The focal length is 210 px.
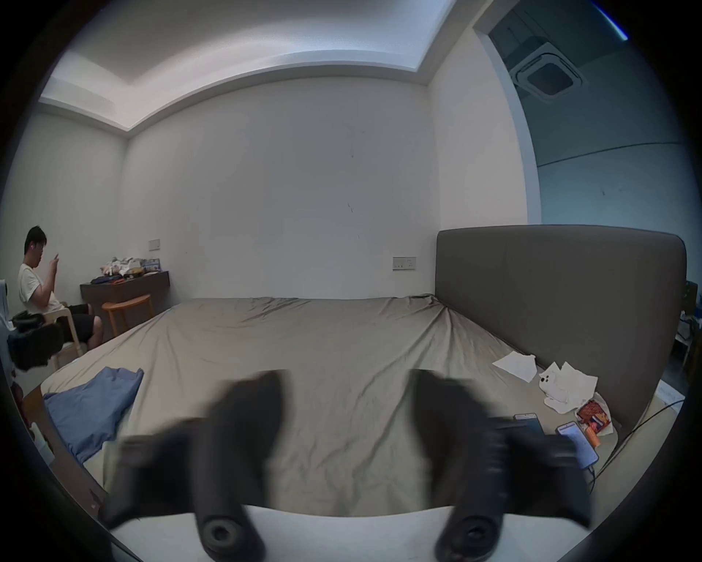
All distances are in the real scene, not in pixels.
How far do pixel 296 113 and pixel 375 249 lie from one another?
4.103ft

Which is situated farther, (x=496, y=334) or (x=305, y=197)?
(x=305, y=197)

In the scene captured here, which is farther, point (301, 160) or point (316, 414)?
point (301, 160)

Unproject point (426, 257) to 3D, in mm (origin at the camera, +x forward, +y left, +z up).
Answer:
(1487, -561, 182)

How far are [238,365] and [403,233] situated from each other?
4.257ft

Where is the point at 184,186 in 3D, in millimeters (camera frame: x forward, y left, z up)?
(1257, 1405, 807)

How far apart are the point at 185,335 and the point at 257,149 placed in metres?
1.353

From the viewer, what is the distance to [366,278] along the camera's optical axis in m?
1.490

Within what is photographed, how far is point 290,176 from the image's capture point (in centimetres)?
132.6

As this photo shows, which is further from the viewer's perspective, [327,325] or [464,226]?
[464,226]

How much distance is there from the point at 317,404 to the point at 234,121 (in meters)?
1.991

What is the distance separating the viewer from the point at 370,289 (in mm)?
1506

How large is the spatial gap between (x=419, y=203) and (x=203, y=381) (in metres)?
1.605

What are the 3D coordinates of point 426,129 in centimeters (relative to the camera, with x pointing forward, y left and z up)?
(130.1, -59.8, 121.8)

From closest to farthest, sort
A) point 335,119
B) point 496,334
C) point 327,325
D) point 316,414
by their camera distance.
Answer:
point 316,414, point 496,334, point 327,325, point 335,119

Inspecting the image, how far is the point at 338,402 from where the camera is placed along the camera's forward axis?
49.5 centimetres

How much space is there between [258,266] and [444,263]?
1.317 m

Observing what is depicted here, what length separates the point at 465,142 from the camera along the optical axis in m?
0.961

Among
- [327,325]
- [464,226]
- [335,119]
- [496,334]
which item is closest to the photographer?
[496,334]

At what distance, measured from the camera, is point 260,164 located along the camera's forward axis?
1291mm

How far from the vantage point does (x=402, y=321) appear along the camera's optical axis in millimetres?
1054

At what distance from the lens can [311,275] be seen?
1463mm

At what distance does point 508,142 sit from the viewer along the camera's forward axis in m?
0.629
